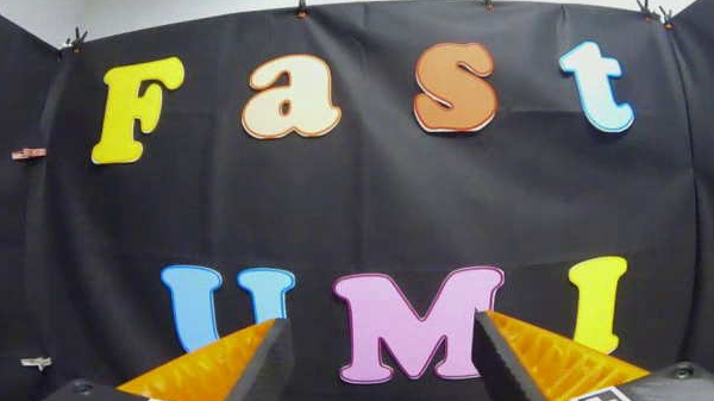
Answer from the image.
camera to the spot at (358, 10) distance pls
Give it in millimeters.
818
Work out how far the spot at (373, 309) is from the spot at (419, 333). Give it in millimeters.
114
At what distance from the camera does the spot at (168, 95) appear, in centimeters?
84.0
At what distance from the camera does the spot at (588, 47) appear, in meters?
0.757
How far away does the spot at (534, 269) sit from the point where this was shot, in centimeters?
74.0
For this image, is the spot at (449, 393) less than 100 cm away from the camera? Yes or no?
Yes
